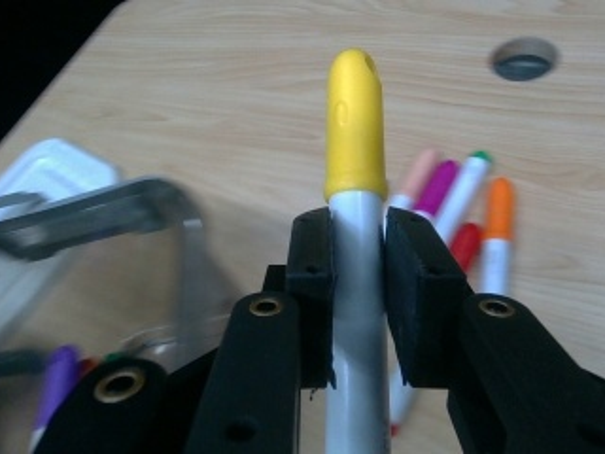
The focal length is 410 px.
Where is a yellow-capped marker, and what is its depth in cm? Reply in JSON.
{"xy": [354, 118], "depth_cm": 11.6}
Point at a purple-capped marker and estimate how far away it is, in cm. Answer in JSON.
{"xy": [443, 174], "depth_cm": 27.5}
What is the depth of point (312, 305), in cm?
8.0
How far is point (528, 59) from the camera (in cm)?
32.0
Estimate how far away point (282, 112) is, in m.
0.37
